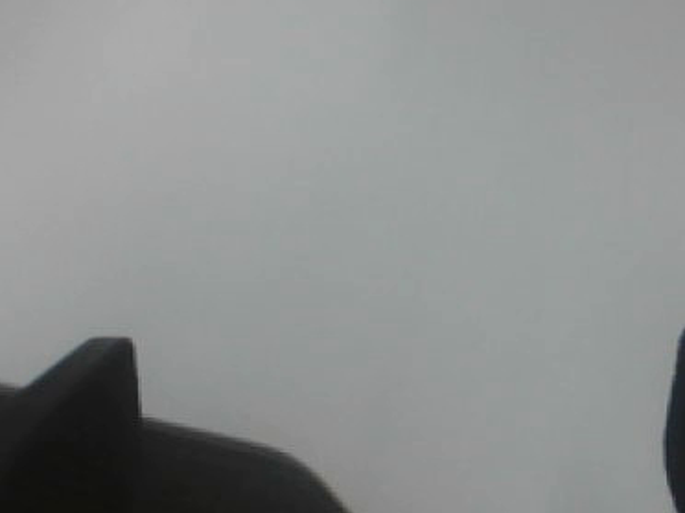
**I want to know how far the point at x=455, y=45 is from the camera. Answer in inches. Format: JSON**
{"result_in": 15.5}

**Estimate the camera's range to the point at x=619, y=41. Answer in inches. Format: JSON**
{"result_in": 15.3}

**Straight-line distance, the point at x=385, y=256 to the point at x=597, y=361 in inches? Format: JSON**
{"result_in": 3.4}

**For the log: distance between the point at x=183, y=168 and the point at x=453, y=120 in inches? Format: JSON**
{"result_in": 4.5}

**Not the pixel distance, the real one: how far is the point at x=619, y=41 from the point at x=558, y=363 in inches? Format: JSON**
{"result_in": 5.8}

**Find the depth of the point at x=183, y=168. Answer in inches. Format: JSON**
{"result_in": 15.0}

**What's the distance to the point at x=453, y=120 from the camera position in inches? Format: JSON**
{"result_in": 14.9}

